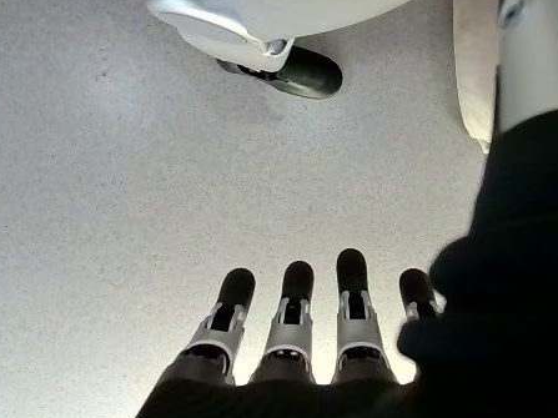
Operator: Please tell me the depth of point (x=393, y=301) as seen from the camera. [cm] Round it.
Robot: 65 cm.
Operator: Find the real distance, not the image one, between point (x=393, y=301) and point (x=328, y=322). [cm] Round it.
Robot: 12 cm.
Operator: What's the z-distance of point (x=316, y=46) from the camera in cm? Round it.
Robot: 53 cm.
